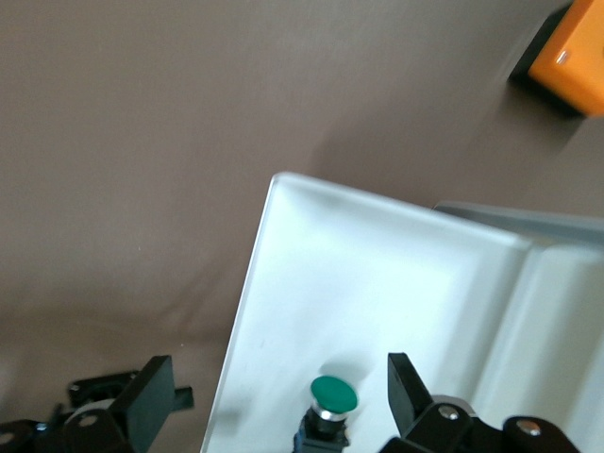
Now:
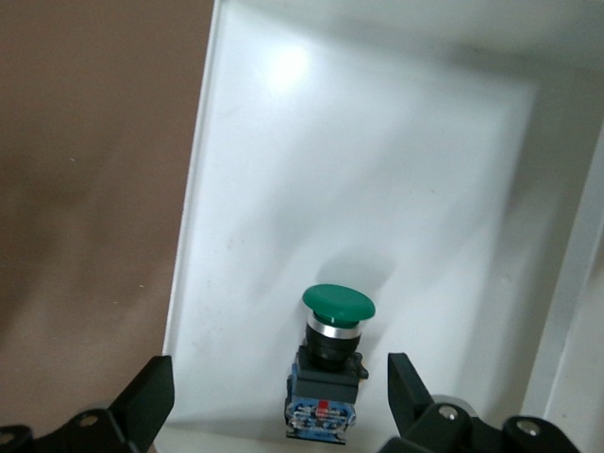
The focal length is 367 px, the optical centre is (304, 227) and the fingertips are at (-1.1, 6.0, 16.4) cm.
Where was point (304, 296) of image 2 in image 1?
[311, 388]
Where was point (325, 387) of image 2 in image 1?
[320, 450]
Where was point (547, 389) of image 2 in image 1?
out of view
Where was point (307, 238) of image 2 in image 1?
[316, 343]
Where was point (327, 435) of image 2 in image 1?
out of view
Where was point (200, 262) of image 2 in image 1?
[241, 354]
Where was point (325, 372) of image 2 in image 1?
[321, 440]
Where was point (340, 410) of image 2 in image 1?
out of view
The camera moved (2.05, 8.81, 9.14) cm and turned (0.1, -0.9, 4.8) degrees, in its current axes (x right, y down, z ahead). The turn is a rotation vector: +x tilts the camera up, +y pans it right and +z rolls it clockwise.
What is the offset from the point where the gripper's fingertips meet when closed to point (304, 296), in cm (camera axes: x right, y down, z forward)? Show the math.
Same point in image 1: (311, 388)
Lens distortion: small
Without the rotation = (311, 388) rotated by (-0.1, 0.9, -4.8) degrees = (330, 387)
Disparity in y = 387 − 296 = 91 px
Pixels from centre = 387 − 227 = 160 px
Depth = (focal length × move down − pixels from centre × move ahead) / disparity = (367 × 8.81 − 160 × 9.14) / 91 = (3233.27 − 1462.4) / 91 = 1770.87 / 91 = 19.5 cm
Right of the camera = (x − centre x) × depth / focal length = (304 − 304) × 19.5 / 367 = 0.0 cm
Down from the camera = (y − centre y) × depth / focal length = (296 − 227) × 19.5 / 367 = 3.7 cm
Offset = (right, down, depth) − fingertips = (0.0, 3.7, 19.5) − (-1.1, 6.0, 16.4) = (1.1, -2.3, 3.1) cm
Between the fingers? no
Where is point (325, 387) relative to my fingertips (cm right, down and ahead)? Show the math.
Same point in image 1: (320, 450)
Lens distortion: small
Without the rotation = (320, 450) rotated by (-0.1, 0.9, -4.8) degrees = (344, 449)
Disparity in y = 449 − 387 = 62 px
Pixels from centre = 449 − 227 = 222 px
Depth = (focal length × move down − pixels from centre × move ahead) / disparity = (367 × 8.81 − 222 × 9.14) / 62 = (3233.27 − 2029.08) / 62 = 1204.19 / 62 = 19.4 cm
Right of the camera = (x − centre x) × depth / focal length = (325 − 304) × 19.4 / 367 = 1.1 cm
Down from the camera = (y − centre y) × depth / focal length = (387 − 227) × 19.4 / 367 = 8.5 cm
Offset = (right, down, depth) − fingertips = (1.1, 8.5, 19.4) − (-1.1, 6.0, 16.4) = (2.2, 2.5, 3.0) cm
Between the fingers? no
